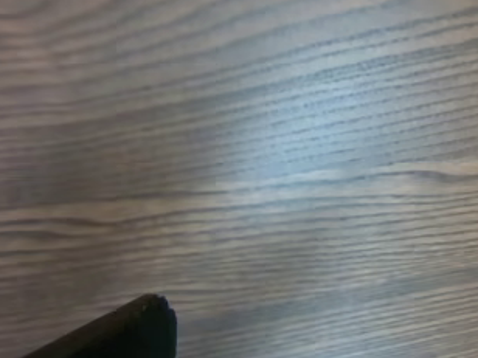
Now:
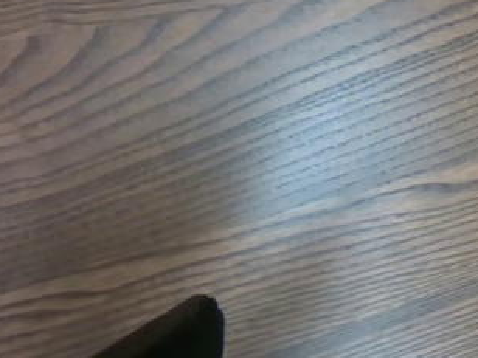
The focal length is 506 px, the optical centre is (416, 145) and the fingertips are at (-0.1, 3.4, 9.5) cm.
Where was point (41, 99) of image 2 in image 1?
[76, 31]
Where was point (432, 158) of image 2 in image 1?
[434, 148]
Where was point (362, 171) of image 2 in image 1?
[367, 149]
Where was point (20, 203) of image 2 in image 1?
[40, 126]
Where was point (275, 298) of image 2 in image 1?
[268, 256]
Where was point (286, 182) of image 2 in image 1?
[294, 147]
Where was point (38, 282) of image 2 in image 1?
[46, 204]
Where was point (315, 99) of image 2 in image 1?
[333, 74]
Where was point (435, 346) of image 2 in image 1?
[409, 326]
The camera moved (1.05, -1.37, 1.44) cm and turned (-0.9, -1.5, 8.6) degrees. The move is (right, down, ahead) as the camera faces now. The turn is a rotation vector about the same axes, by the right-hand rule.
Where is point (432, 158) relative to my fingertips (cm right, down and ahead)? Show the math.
Same point in image 1: (434, 148)
Lens distortion: small
Corrected for the turn = (434, 148) rotated by (0.9, 1.5, -8.6) degrees = (447, 136)
Parallax in y = 136 − 158 = -22 px
Pixels from centre = 136 − 145 = -9 px
Depth = (focal length × move down − pixels from centre × move ahead) ÷ parallax = (506 × (-1.37) − (-9) × 1.44) ÷ (-22) = (-693.22 − (-12.96)) ÷ (-22) = -680.26 ÷ (-22) = 30.9 cm
Right of the camera = (x − centre x) × depth ÷ focal length = (432 − 416) × 30.9 ÷ 506 = 1.0 cm
Down from the camera = (y − centre y) × depth ÷ focal length = (158 − 145) × 30.9 ÷ 506 = 0.8 cm
From the fingertips = (right, down, depth) − fingertips = (1.0, 0.8, 30.9) − (-0.1, 3.4, 9.5) = (1.1, -2.6, 21.4) cm
If I closed now, would that point be between the fingertips? no
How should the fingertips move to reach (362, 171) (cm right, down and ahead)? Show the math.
Same point in image 1: (367, 149)
Lens distortion: small
Corrected for the turn = (367, 149) rotated by (0.9, 1.5, -8.6) degrees = (381, 147)
Parallax in y = 147 − 171 = -24 px
Pixels from centre = 147 − 145 = 2 px
Depth = (focal length × move down − pixels from centre × move ahead) ÷ parallax = (506 × (-1.37) − 2 × 1.44) ÷ (-24) = (-693.22 − 2.88) ÷ (-24) = -696.1 ÷ (-24) = 29.0 cm
Right of the camera = (x − centre x) × depth ÷ focal length = (362 − 416) × 29.0 ÷ 506 = -3.1 cm
Down from the camera = (y − centre y) × depth ÷ focal length = (171 − 145) × 29.0 ÷ 506 = 1.5 cm
From the fingertips = (right, down, depth) − fingertips = (-3.1, 1.5, 29.0) − (-0.1, 3.4, 9.5) = (-3.0, -1.9, 19.5) cm
If I closed now, would that point be between the fingertips? no
